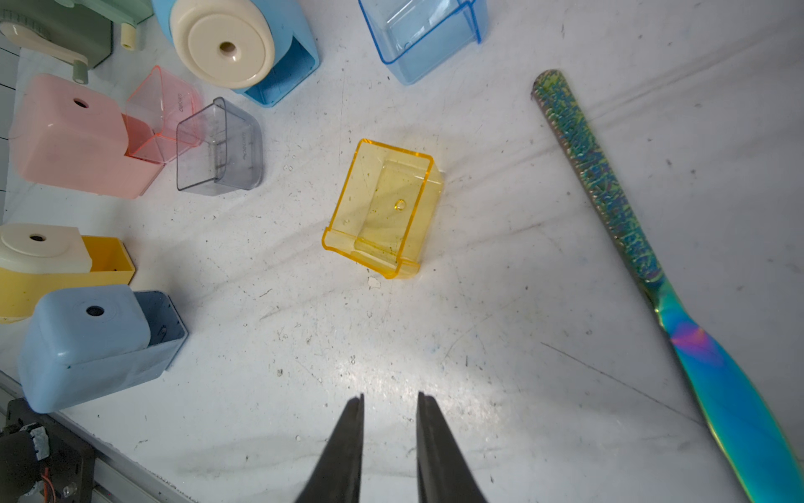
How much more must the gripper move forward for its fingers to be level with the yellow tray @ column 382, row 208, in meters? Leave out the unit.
0.108
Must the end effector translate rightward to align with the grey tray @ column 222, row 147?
no
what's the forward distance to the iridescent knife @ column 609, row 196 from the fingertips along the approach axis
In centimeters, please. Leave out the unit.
6.4
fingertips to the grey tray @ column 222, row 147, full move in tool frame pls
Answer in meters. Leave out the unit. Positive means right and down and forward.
[-0.123, -0.060, 0.148]
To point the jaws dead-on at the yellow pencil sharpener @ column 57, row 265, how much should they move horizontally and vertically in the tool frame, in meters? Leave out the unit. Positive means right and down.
[-0.267, 0.021]
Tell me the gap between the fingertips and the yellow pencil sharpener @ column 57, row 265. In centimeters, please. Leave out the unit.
29.7
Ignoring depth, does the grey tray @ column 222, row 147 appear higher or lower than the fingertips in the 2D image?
higher
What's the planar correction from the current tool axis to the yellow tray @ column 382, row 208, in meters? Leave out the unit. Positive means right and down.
[-0.007, -0.031]
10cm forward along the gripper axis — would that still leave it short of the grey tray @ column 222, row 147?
yes
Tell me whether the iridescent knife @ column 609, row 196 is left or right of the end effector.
right
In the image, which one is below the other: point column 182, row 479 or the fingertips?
point column 182, row 479
